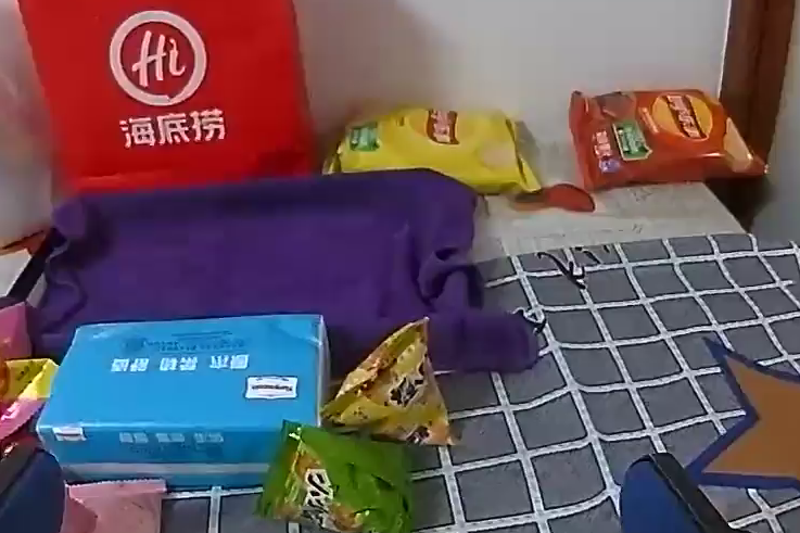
Width across the blue tissue pack, please.
Answer:
around 95 millimeters
What distance separates the yellow chip bag located at (475, 149) from the orange snack bag located at (656, 134)?
Answer:
around 184 millimeters
Need the farther of the orange snack bag located at (656, 134) and the blue tissue pack from the camera.
Answer:
the orange snack bag
Farther one, the yellow chip bag located at (475, 149) or the red paper bag located at (162, 26)?
Answer:
the yellow chip bag
